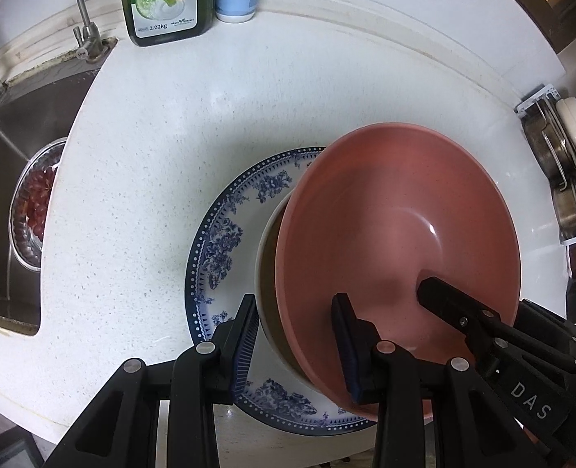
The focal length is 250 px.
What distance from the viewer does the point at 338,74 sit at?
25.5cm

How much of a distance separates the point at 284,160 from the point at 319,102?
10.6 cm

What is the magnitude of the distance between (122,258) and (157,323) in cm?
5.6

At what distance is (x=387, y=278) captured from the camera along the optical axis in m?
0.132

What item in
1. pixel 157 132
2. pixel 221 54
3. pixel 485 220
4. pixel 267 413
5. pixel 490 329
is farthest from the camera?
pixel 221 54

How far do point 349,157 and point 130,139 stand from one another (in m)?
0.192

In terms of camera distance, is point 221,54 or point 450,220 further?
point 221,54

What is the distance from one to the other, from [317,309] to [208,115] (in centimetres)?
19.2

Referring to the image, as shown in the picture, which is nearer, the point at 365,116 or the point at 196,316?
the point at 196,316

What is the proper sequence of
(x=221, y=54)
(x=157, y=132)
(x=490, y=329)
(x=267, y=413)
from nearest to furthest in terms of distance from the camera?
(x=490, y=329), (x=267, y=413), (x=157, y=132), (x=221, y=54)

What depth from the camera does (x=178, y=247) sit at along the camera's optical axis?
17.3cm

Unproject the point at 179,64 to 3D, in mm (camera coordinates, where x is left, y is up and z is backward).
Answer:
(122, 189, -215)

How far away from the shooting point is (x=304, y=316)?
99mm

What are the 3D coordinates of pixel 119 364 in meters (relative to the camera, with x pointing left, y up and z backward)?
(0.129, -0.098, -0.140)

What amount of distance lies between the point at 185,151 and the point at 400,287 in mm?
191

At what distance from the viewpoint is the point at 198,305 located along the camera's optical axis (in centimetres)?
14.2

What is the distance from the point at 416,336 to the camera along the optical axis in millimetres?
125

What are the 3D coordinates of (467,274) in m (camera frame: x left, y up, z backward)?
(-0.106, -0.024, -0.119)

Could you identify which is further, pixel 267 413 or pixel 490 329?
pixel 267 413

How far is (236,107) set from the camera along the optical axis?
0.213 metres

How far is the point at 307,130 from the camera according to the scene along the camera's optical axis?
22.2 centimetres

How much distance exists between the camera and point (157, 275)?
0.540 ft

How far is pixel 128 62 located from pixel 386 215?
323 millimetres
